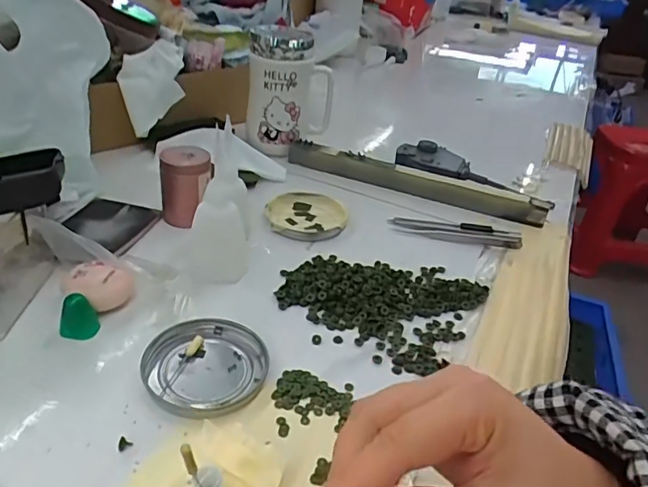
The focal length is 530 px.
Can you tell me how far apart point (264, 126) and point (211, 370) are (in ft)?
1.173

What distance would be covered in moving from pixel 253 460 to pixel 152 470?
65mm

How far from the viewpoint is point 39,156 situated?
1.196 ft

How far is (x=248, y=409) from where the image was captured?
0.324m

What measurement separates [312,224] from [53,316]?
0.799 ft

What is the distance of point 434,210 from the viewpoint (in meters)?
0.578

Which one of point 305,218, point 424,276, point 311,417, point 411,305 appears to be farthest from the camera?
point 305,218

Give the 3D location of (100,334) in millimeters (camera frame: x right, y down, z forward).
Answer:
(-155, 63, 365)

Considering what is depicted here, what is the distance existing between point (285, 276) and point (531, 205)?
0.938 ft

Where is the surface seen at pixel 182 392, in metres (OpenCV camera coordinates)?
(-0.088, 0.093, 0.329)

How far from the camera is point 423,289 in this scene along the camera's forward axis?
44.4 centimetres

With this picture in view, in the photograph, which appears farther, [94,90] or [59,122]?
[94,90]

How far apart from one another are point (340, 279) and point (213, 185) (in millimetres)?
126

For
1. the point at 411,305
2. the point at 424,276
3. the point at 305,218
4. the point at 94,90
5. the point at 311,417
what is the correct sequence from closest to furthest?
the point at 311,417
the point at 411,305
the point at 424,276
the point at 305,218
the point at 94,90

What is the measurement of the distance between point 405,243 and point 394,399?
0.317m

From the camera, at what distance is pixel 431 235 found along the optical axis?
0.529 m

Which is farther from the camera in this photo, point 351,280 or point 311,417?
point 351,280

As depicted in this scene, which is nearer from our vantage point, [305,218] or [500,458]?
[500,458]

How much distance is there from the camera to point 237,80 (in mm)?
661

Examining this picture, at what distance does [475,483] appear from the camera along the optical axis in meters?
0.209

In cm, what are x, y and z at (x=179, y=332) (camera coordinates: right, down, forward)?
(-10.1, 6.2, 37.0)

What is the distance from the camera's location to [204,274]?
1.402 feet

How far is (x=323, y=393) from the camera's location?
0.340 metres
